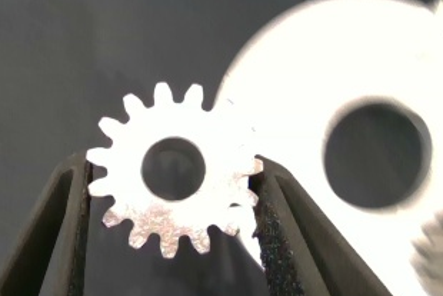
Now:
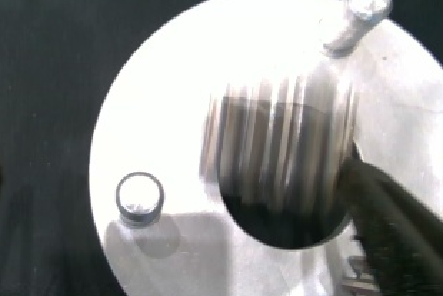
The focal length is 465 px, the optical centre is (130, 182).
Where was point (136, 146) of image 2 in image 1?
[250, 123]
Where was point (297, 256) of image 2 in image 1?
[378, 218]
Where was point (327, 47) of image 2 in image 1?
[413, 48]
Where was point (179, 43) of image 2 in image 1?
[288, 39]
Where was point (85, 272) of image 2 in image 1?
hidden
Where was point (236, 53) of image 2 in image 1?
[336, 49]
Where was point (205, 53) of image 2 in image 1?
[309, 48]
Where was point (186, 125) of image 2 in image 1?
[292, 107]
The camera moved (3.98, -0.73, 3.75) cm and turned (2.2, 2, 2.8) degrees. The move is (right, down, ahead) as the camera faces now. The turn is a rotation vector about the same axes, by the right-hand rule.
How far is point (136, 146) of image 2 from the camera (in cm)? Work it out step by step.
Match in image 1: (250, 123)
Lens distortion: small
With the camera's turn undone = (250, 123) rotated by (-2.2, -2, -2.8) degrees = (230, 136)
Shift in x = 230 - 136 = 94 px
Pixels from centre = 230 - 130 = 100 px
Depth = (focal length × move right - pixels from centre × move ahead) / shift = (465 × 3.98 - 100 × 3.75) / 94 = (1850.7 - 375) / 94 = 1475.7 / 94 = 15.7 cm
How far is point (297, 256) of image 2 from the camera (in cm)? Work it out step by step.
Match in image 1: (378, 218)
Lens distortion: small
With the camera's turn undone = (378, 218) rotated by (-2.2, -2, -2.8) degrees = (360, 224)
Shift in x = 360 - 297 = 63 px
Pixels from centre = 360 - 130 = 230 px
Depth = (focal length × move right - pixels from centre × move ahead) / shift = (465 × 3.98 - 230 × 3.75) / 63 = (1850.7 - 862.5) / 63 = 988.2 / 63 = 15.7 cm
